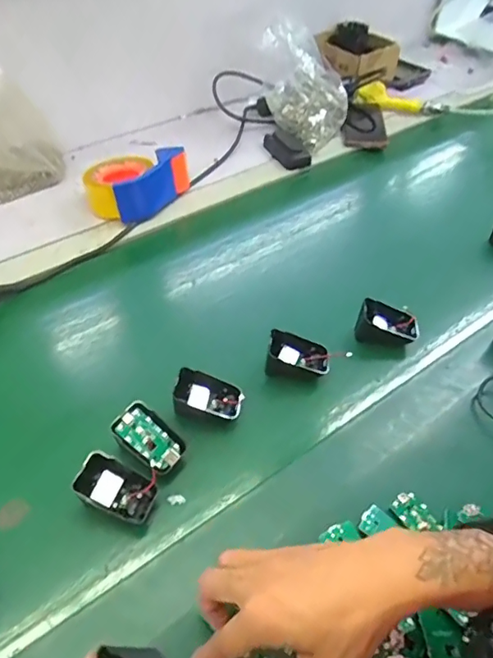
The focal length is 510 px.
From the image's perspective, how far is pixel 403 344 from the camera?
0.608m

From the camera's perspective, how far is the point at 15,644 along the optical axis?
1.219 feet

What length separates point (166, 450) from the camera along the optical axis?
476mm

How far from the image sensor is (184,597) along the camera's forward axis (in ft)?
1.311

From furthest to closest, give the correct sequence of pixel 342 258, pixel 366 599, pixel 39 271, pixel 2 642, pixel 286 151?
pixel 342 258
pixel 286 151
pixel 39 271
pixel 2 642
pixel 366 599

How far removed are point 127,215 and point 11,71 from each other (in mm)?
603

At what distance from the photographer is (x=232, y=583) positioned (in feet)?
1.133

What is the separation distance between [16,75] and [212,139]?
491mm

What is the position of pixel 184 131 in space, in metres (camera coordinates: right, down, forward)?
(-0.114, -0.358, 0.949)

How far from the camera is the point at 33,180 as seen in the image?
0.799 metres

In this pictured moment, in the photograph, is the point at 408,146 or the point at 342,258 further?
the point at 342,258

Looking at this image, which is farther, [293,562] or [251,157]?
[251,157]

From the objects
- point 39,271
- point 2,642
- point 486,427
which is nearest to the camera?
point 2,642

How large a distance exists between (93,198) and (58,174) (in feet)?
0.396

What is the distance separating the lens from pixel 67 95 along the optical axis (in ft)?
3.642

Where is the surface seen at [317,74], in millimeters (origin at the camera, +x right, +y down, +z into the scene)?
(126, -460, 967)

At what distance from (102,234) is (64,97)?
558 millimetres

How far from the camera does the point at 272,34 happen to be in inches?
35.29

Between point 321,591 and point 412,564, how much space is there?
5.7 centimetres

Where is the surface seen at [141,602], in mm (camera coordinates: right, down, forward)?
(-85, 220, 397)

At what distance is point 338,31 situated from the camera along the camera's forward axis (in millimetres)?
1160

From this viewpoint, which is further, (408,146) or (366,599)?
(408,146)

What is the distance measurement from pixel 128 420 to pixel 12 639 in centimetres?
19.9
